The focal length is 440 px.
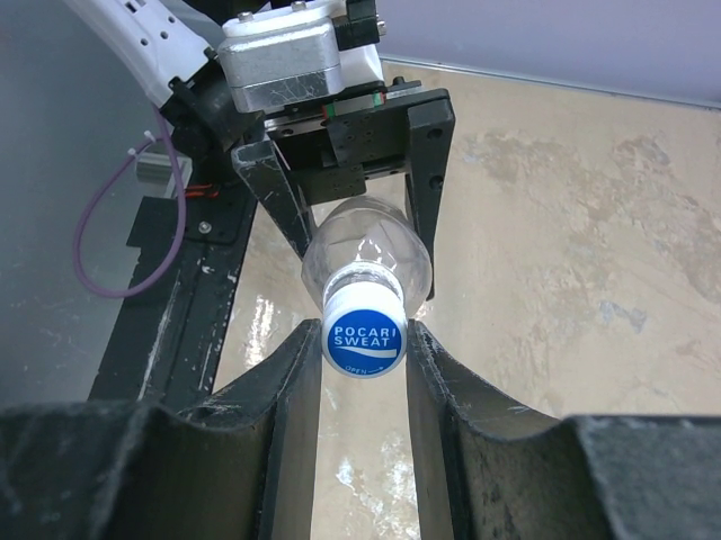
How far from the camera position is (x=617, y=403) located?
18.22 inches

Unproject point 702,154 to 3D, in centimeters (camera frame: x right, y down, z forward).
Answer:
(47.0, -17.3, 61.7)

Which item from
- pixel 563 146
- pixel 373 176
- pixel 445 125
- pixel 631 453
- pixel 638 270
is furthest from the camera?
pixel 563 146

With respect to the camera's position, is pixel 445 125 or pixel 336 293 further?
pixel 445 125

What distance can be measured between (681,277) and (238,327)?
52.3 centimetres

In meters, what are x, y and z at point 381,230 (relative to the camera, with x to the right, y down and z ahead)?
(0.005, -0.019, 0.184)

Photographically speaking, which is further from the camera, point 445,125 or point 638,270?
point 638,270

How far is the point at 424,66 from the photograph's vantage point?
647mm

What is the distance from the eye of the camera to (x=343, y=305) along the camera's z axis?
14.2 cm

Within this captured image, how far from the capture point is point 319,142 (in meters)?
0.24

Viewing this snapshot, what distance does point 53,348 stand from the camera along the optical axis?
17.05 inches

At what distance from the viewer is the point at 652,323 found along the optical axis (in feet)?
1.65

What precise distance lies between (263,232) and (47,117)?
0.32 metres

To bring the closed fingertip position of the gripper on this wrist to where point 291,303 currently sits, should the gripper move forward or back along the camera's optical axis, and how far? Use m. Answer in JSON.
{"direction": "forward", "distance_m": 0.330}

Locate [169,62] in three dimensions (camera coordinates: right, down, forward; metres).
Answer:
(-0.176, -0.189, 0.386)

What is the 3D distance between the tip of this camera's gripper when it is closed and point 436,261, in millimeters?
375

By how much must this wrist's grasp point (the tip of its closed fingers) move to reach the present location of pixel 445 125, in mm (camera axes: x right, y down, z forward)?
(37, -89, 57)

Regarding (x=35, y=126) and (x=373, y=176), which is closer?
(x=373, y=176)

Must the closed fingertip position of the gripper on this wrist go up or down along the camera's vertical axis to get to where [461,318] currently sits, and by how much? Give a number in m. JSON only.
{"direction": "down", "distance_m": 0.028}

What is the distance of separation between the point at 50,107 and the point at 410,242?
58.7cm

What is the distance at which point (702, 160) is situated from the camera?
2.011 feet

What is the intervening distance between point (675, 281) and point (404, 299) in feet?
1.62

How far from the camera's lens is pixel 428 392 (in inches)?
3.37

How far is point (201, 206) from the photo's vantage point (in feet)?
1.66

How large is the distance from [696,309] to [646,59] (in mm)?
391

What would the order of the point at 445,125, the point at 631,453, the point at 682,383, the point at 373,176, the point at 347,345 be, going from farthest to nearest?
the point at 682,383 → the point at 373,176 → the point at 445,125 → the point at 347,345 → the point at 631,453

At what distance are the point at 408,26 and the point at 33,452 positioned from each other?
2.374 ft
